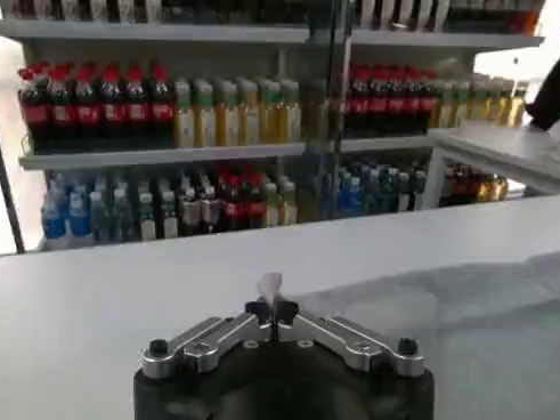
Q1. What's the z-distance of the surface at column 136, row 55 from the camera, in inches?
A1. 52.4

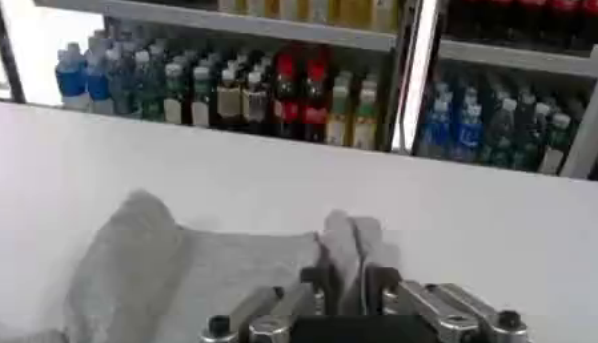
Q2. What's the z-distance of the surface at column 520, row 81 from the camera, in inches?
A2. 40.8

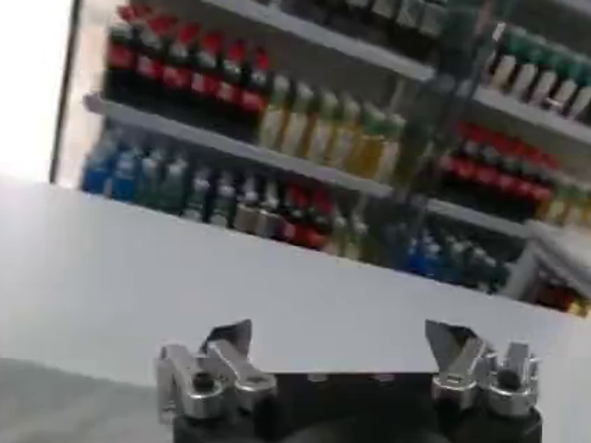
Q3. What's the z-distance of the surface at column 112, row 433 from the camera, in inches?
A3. 11.1

